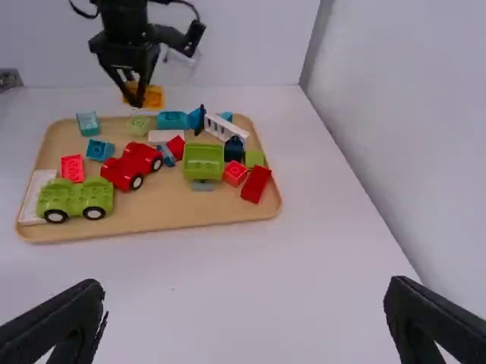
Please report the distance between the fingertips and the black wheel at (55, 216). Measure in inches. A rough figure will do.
About 16 inches

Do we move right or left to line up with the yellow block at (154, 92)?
Left

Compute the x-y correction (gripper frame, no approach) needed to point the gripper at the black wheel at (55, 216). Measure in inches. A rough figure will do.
10 inches left and 6 inches down

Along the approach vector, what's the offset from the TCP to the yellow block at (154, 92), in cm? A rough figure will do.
About 40 centimeters

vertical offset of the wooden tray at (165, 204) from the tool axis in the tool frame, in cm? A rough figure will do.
15 centimeters down

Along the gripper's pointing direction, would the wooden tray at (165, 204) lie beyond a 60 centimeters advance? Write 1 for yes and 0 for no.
0

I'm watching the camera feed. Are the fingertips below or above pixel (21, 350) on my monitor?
Above

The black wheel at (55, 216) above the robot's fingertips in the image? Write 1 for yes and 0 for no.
1

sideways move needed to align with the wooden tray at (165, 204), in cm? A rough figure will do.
12 centimeters left

